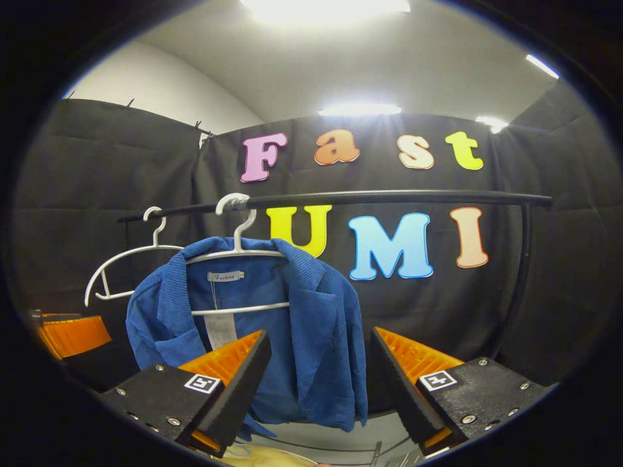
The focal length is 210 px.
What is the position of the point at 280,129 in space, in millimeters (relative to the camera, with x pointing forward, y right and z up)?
(1047, -184, 674)

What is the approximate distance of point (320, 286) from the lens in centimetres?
32.3

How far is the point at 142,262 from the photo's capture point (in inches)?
33.27

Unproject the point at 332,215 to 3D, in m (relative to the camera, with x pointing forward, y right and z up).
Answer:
(0.958, 0.097, 0.097)

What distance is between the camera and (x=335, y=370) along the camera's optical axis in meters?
0.33

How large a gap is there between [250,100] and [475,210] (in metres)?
2.98

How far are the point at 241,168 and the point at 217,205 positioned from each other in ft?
2.95

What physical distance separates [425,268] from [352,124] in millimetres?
895

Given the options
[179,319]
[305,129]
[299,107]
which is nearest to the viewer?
[179,319]

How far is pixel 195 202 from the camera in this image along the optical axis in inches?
43.77

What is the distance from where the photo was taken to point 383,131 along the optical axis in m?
0.92

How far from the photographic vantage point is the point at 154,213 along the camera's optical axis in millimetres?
341

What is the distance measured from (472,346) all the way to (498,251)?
56.2 centimetres

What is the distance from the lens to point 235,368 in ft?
0.28

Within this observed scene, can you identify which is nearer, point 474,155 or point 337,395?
point 337,395

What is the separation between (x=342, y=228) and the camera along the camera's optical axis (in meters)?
0.94

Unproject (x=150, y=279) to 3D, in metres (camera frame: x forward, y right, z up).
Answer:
(0.213, -0.219, -0.069)

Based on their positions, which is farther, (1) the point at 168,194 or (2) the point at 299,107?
(2) the point at 299,107

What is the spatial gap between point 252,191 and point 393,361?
108.4 centimetres

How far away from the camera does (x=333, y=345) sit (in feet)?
1.07

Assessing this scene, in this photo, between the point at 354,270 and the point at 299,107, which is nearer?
the point at 354,270

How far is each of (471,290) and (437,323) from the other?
22.8 cm

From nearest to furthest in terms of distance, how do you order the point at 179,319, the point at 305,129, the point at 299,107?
1. the point at 179,319
2. the point at 305,129
3. the point at 299,107
